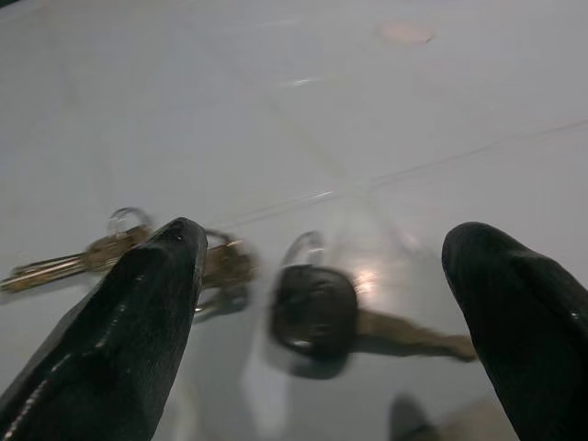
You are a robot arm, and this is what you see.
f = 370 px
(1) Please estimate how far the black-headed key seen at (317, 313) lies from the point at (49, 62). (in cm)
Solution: 27.8
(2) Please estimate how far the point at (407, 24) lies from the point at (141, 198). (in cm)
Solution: 28.7
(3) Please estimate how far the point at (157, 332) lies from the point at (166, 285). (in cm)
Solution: 0.9
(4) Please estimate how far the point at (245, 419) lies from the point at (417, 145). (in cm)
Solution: 16.2
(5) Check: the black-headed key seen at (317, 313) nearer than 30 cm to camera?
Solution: yes
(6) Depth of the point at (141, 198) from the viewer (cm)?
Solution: 17.5
